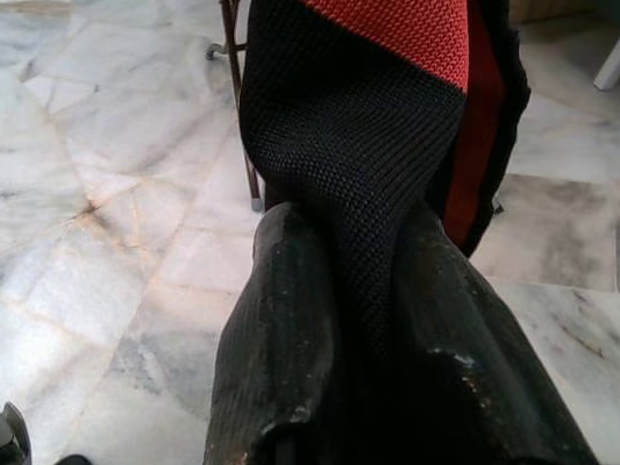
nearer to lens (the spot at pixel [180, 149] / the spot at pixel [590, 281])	the spot at pixel [590, 281]
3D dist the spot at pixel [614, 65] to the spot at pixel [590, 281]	680 mm
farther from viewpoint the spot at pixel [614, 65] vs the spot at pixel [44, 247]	the spot at pixel [614, 65]
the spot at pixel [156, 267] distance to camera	972 mm
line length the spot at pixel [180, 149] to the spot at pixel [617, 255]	1032 mm
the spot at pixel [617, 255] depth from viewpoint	1027 mm
